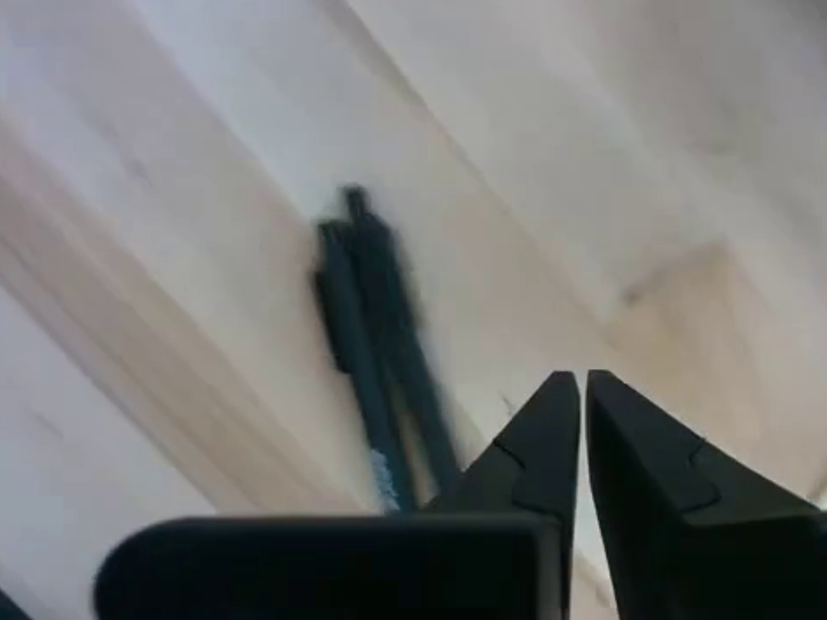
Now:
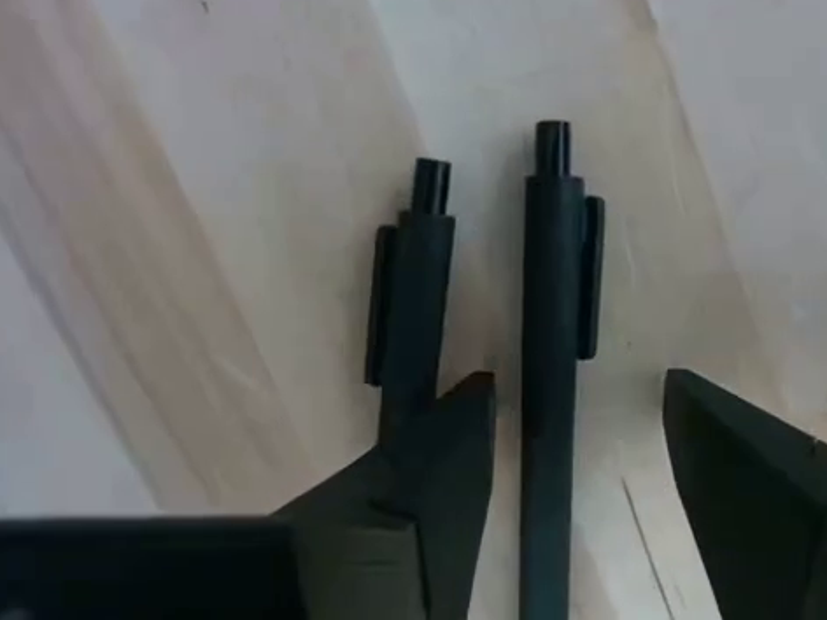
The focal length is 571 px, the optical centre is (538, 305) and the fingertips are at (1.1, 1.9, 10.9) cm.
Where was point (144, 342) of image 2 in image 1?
[183, 409]
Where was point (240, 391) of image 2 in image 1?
[243, 411]
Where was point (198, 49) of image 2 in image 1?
[150, 200]
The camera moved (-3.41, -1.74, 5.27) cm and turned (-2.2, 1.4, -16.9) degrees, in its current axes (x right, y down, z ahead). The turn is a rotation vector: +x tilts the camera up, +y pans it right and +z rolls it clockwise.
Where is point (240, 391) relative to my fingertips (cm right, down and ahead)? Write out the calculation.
Match in image 1: (243, 411)
Lens distortion: small
With the camera's turn undone = (243, 411) rotated by (2.2, -1.4, 16.9) degrees = (211, 297)
Shift in y = 297 - 391 = -94 px
Pixels from centre = 297 - 305 = -8 px
Depth = (focal length × move down - pixels from centre × move ahead) / shift = (571 × (-1.74) - (-8) × 5.27) / (-94) = (-993.54 - (-42.16)) / (-94) = -951.38 / (-94) = 10.1 cm
Right of the camera = (x - centre x) × depth / focal length = (240 - 538) × 10.1 / 571 = -5.3 cm
Down from the camera = (y - centre y) × depth / focal length = (391 - 305) × 10.1 / 571 = 1.5 cm
From the fingertips = (right, down, depth) - fingertips = (-5.3, 1.5, 10.1) - (1.1, 1.9, 10.9) = (-6.4, -0.4, -0.8) cm
Between the fingers? no
